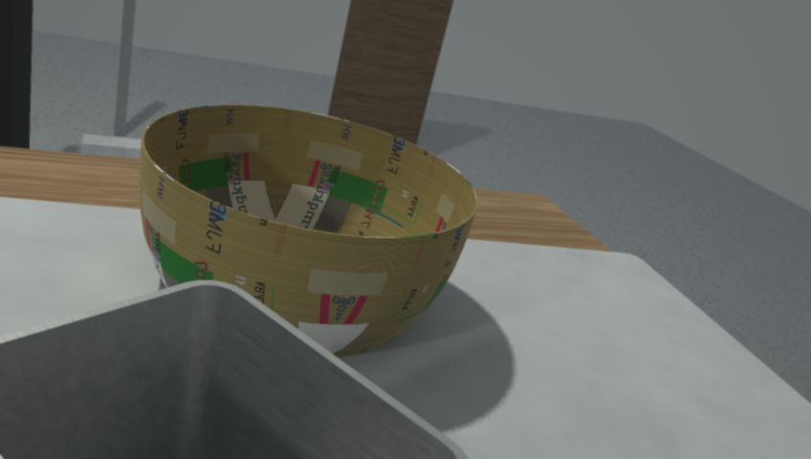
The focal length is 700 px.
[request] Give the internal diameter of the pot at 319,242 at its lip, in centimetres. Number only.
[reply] 20.1
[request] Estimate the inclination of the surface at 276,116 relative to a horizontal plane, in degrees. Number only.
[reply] 90
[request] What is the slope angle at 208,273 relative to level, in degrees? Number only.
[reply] 79
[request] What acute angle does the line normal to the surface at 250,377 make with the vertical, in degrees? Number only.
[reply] 90
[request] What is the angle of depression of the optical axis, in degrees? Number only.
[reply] 23
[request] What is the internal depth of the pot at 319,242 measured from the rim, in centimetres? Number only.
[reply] 8.7
